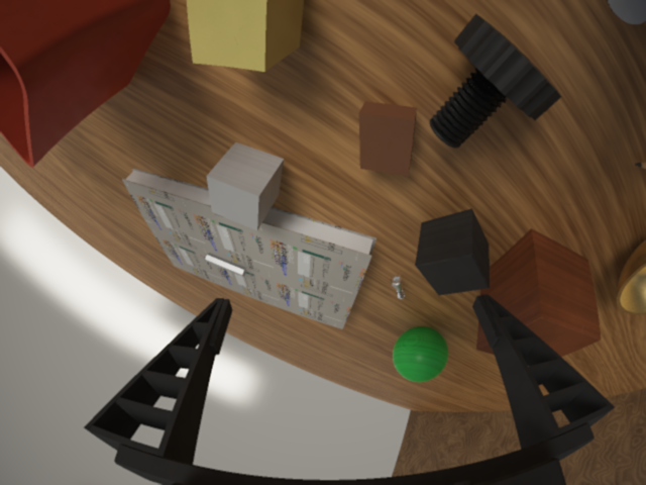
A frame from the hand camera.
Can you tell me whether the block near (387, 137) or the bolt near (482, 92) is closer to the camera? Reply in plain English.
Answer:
The bolt sits closer.
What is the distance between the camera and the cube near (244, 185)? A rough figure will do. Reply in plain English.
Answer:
I'd estimate 15 centimeters.
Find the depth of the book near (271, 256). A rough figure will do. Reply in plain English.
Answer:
It's about 23 centimeters away.
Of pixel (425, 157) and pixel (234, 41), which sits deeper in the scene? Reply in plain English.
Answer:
Farther: pixel (425, 157)
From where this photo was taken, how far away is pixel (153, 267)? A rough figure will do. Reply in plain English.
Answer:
44 centimeters from the camera.
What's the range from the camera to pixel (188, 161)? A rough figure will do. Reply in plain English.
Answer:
I'd say 19 centimeters.
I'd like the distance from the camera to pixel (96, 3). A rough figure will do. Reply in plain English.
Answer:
Approximately 7 centimeters.
